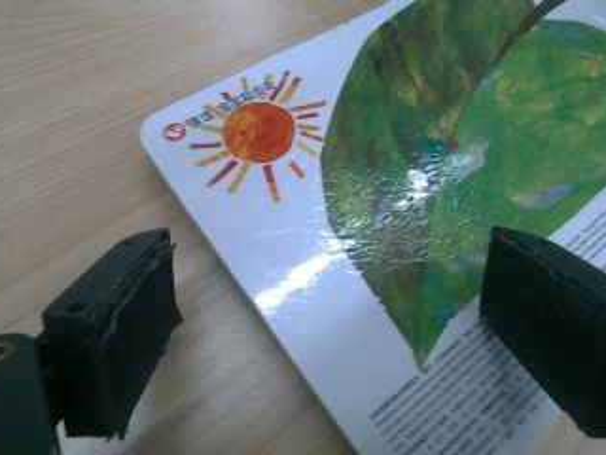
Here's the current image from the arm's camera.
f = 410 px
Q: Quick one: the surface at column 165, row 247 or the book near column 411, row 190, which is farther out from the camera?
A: the book near column 411, row 190
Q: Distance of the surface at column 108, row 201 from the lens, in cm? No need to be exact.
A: 12cm
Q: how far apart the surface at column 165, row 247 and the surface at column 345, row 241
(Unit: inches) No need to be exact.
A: 2in
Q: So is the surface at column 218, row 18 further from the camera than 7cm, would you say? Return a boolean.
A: true
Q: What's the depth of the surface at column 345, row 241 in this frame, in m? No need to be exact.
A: 0.11m
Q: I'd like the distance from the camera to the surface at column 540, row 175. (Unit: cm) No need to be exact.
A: 12cm
